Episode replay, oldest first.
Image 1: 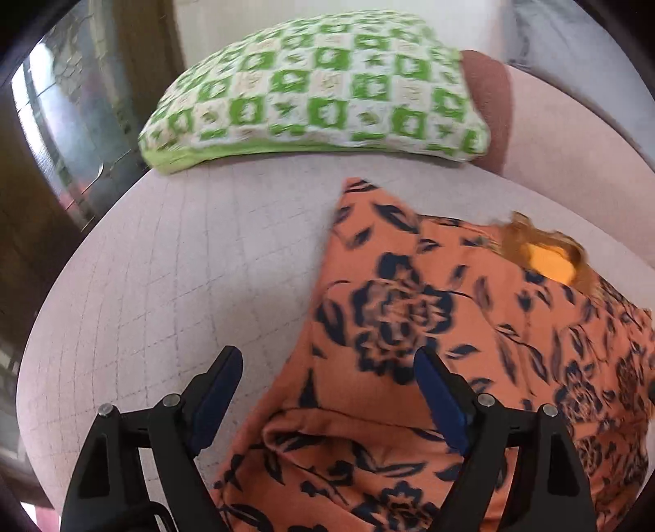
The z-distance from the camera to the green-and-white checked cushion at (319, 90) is 0.228 meters.
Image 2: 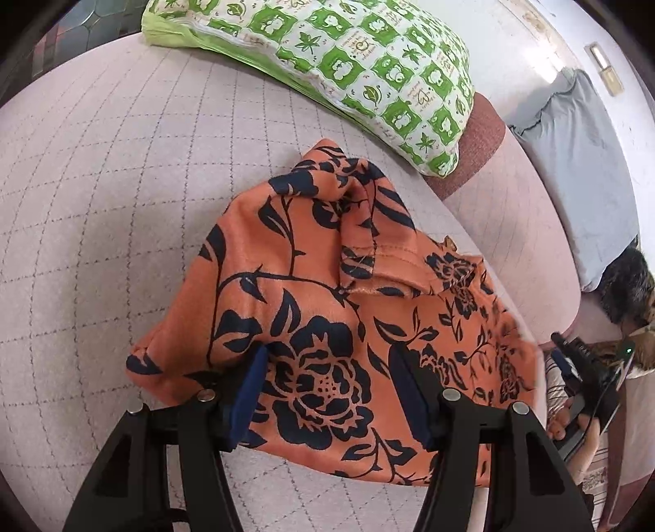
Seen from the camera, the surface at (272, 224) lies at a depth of 0.123 meters.
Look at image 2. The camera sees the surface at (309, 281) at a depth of 0.130 meters.
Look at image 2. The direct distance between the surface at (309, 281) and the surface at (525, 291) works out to 0.613 meters.
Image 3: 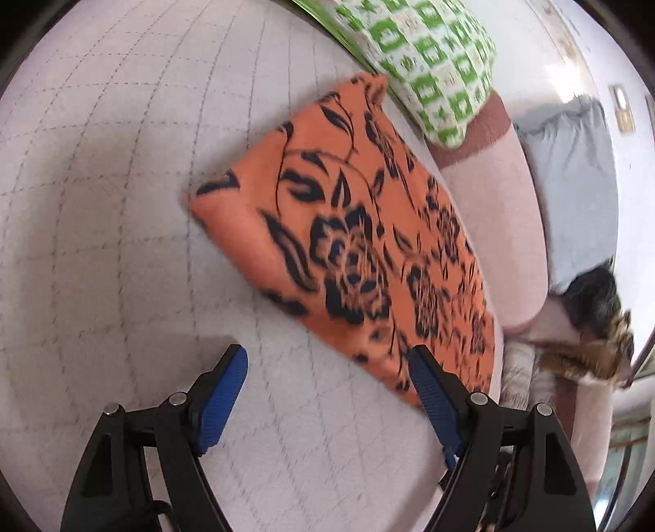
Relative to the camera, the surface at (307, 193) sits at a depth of 0.131 meters.
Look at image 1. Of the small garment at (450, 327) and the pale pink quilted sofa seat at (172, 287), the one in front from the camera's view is the small garment.
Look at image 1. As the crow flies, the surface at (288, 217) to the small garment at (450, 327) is 0.177 meters.
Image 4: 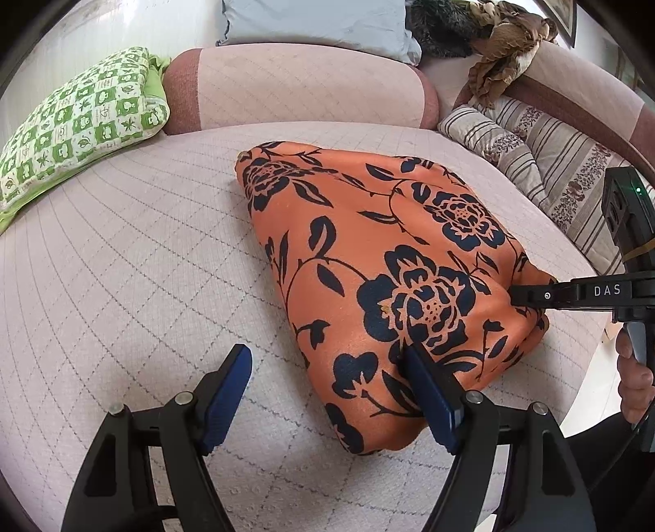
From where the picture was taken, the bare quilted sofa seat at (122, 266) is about 0.173 meters away.
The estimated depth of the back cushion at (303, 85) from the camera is 0.455 meters.
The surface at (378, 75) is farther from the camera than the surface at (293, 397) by 0.367 meters.
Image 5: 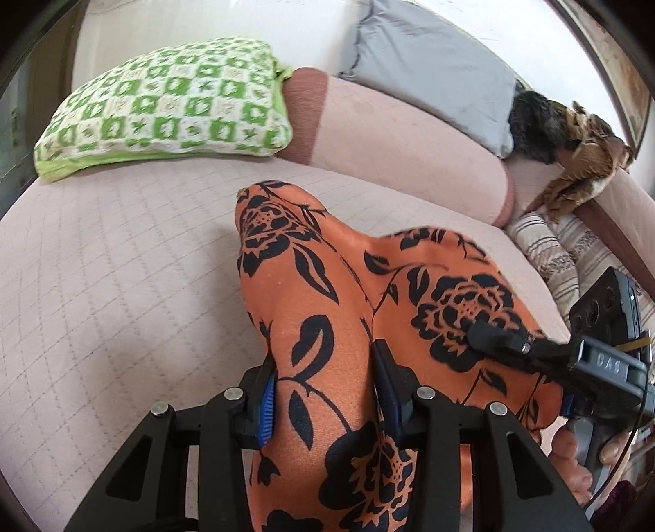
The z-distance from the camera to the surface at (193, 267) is 0.221 meters.
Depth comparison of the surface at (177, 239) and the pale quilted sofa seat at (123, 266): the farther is the surface at (177, 239).
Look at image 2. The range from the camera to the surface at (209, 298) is 0.097 meters.
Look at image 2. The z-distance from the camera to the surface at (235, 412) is 0.069 meters.
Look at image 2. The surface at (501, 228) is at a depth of 0.418 meters.
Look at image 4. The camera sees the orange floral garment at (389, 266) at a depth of 0.133 meters.
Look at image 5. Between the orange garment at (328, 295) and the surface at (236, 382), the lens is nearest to the orange garment at (328, 295).
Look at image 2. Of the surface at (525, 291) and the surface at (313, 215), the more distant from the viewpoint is the surface at (525, 291).
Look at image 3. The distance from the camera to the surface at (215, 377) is 0.083 meters.
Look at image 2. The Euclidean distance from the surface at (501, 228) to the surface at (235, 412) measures 0.542 meters.
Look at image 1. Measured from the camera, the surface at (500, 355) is 0.131 meters away.
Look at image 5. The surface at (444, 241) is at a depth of 0.195 meters.
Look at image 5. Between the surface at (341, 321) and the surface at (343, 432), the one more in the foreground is the surface at (343, 432).
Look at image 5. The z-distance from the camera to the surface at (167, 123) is 0.276 meters.
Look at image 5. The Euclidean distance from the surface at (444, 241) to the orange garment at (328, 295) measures 0.134 meters.
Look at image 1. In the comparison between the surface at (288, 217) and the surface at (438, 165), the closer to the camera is the surface at (288, 217).
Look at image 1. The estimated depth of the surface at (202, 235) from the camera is 0.235 meters.
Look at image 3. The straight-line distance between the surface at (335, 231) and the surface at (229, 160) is 0.077 meters.
